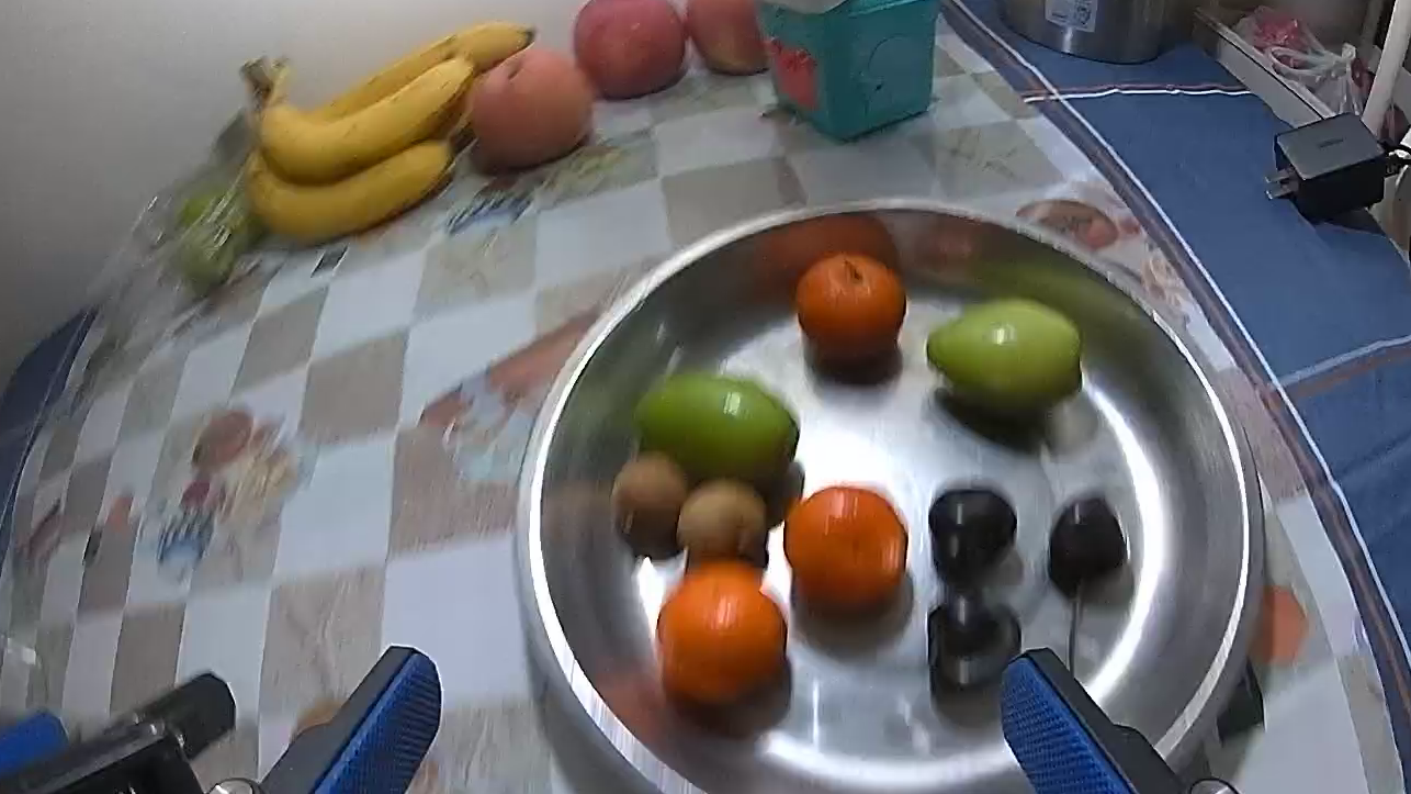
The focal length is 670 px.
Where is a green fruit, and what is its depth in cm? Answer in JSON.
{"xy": [721, 427], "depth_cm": 20.6}
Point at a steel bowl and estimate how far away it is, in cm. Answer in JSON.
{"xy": [849, 770], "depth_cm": 17.6}
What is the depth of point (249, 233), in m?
0.40
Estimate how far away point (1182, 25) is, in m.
0.37
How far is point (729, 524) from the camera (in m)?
0.20
